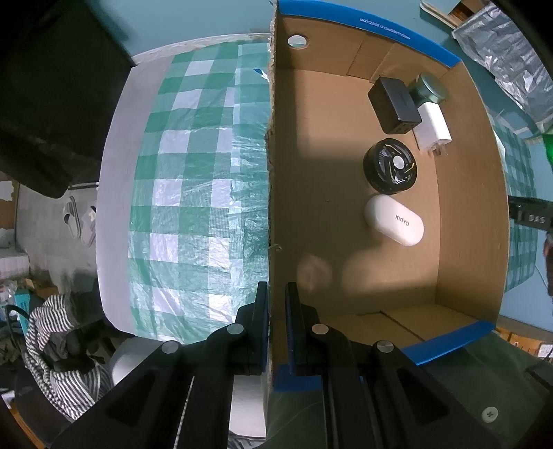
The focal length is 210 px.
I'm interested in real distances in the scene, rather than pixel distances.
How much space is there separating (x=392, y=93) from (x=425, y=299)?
260 mm

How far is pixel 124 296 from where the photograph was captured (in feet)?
0.669

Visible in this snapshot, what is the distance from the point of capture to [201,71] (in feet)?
0.690

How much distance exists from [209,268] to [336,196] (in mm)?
153

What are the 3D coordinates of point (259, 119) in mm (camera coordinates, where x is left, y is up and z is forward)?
(17, 126, 213)

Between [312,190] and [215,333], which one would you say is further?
[312,190]

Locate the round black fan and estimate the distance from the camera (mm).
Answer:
(389, 169), 186 mm

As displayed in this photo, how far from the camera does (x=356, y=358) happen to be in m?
0.066

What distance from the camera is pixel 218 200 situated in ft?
0.692

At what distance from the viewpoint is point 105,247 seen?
0.203 m

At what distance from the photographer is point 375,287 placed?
21.4cm

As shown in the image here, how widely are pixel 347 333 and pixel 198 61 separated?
1.237 feet

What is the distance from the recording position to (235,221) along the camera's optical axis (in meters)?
0.211

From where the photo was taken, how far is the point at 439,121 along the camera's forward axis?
0.558 ft

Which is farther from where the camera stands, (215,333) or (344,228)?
(344,228)

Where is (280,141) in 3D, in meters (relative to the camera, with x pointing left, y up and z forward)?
(-0.006, 0.097, 0.210)

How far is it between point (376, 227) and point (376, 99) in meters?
0.160

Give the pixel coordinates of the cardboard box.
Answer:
(463,193)

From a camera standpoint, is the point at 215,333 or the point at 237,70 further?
the point at 237,70
